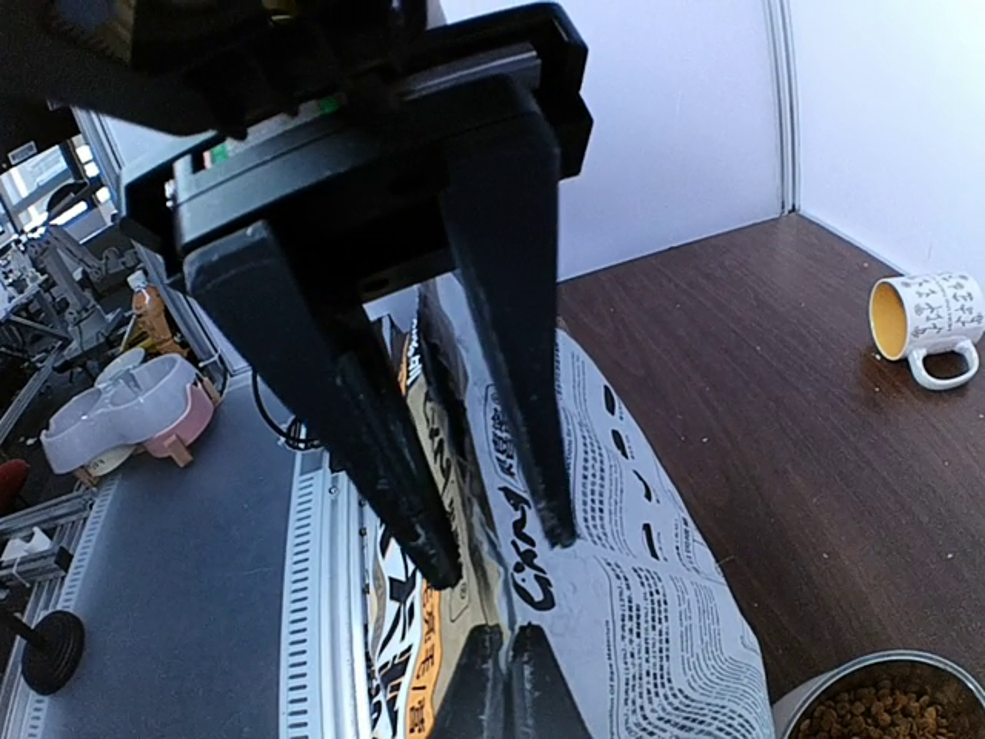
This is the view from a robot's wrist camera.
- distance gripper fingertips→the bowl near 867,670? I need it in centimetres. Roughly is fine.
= 27
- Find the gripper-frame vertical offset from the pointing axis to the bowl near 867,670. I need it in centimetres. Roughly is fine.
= down: 16
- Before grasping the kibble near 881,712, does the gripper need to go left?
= no
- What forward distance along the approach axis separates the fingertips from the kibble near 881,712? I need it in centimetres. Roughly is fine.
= 4
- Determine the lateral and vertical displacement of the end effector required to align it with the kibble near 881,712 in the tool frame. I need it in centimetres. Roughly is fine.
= right: 21 / down: 17
